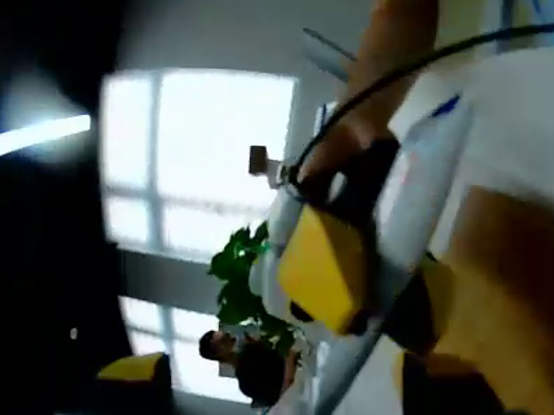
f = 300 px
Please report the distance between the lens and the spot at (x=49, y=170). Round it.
210 centimeters

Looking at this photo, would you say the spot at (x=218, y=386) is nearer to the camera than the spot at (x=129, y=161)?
no

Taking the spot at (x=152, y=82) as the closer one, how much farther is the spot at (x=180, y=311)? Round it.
80 centimeters

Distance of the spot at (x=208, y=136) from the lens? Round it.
240 centimeters

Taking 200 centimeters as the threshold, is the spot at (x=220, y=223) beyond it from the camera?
yes

